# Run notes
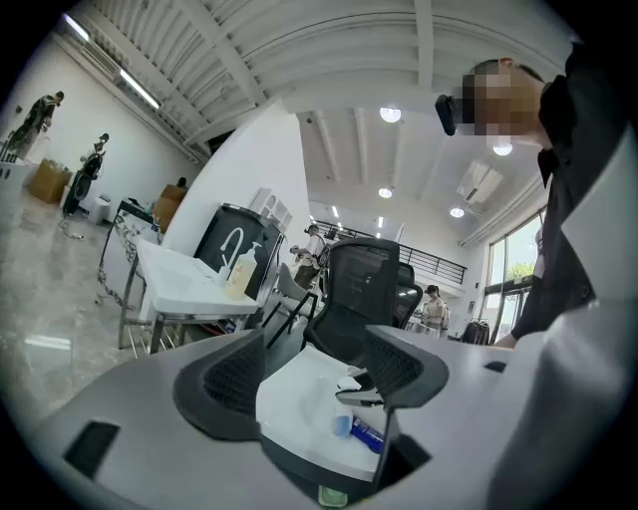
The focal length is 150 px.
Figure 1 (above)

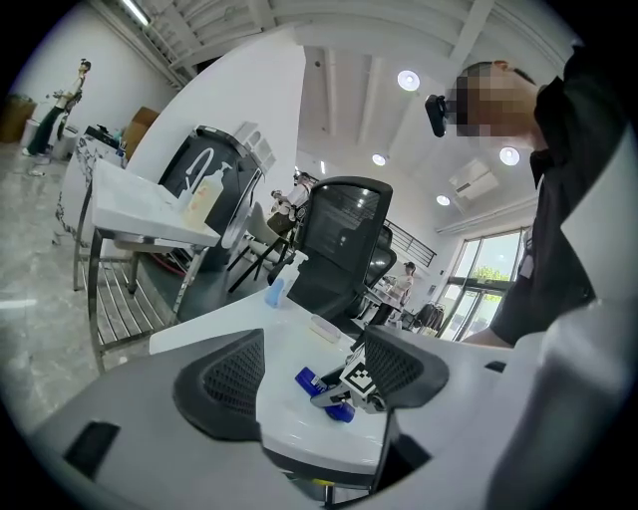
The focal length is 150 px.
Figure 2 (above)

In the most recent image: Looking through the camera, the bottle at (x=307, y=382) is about 30cm away.
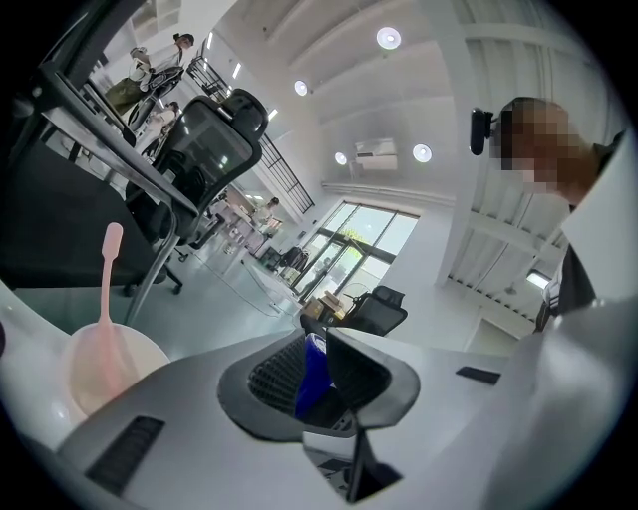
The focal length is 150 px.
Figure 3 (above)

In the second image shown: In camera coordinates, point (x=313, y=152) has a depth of 618cm.
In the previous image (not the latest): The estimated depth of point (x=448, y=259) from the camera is 470cm.
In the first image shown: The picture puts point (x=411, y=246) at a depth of 568cm.
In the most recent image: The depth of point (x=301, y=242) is 582cm.
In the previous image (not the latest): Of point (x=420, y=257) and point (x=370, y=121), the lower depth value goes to point (x=370, y=121).
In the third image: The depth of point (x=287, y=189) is 576cm.
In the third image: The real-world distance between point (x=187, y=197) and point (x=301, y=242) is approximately 526cm.
